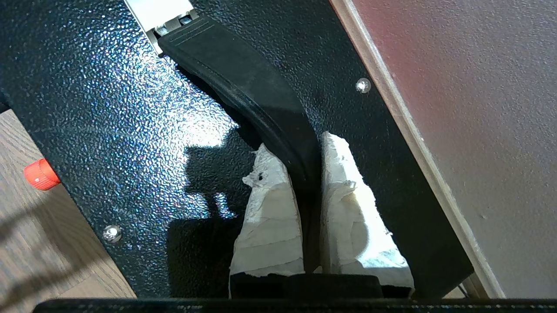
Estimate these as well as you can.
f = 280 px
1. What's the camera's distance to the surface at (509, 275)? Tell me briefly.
In camera coordinates, the surface at (509, 275) has a depth of 34.7 cm.
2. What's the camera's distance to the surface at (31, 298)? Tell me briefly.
In camera coordinates, the surface at (31, 298) has a depth of 42.0 cm.
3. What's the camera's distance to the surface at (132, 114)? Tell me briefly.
In camera coordinates, the surface at (132, 114) has a depth of 14.2 cm.
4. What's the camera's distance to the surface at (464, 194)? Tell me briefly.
In camera coordinates, the surface at (464, 194) has a depth of 32.2 cm.
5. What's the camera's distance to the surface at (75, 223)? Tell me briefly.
In camera coordinates, the surface at (75, 223) has a depth of 44.4 cm.
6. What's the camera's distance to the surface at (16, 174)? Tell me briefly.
In camera coordinates, the surface at (16, 174) has a depth of 42.6 cm.
